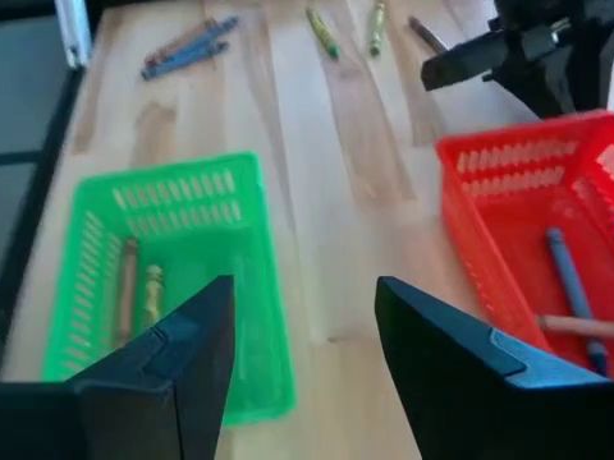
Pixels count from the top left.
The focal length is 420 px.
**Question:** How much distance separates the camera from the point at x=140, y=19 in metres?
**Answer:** 0.451 m

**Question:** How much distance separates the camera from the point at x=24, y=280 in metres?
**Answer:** 0.269 m

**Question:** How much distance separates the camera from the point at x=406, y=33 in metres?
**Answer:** 0.413 m

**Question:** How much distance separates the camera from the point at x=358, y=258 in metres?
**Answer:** 0.274 m

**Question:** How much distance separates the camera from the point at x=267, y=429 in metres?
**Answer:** 0.219 m

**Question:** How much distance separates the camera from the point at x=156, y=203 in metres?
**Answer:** 0.262 m

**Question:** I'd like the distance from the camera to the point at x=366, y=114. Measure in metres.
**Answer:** 0.350 m

